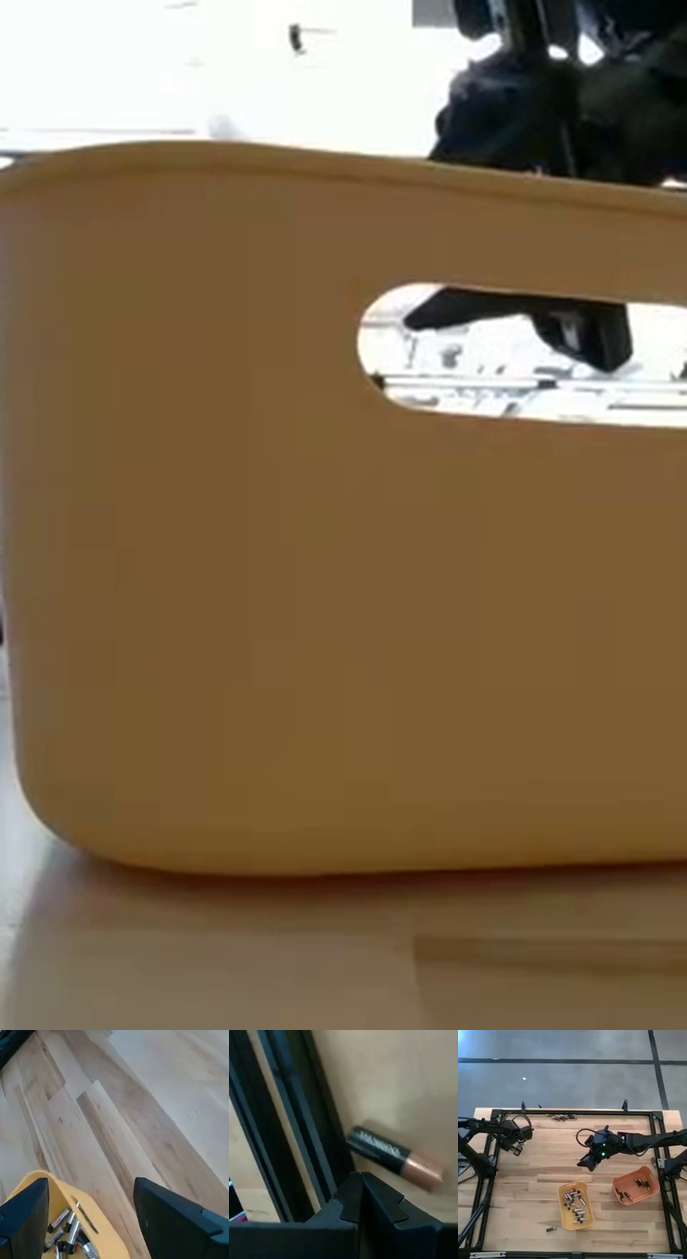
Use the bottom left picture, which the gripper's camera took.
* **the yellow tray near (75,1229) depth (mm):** 281
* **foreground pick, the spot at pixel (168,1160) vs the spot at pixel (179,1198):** spot at pixel (179,1198)
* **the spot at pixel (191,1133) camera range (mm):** 267
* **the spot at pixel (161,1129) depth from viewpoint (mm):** 284
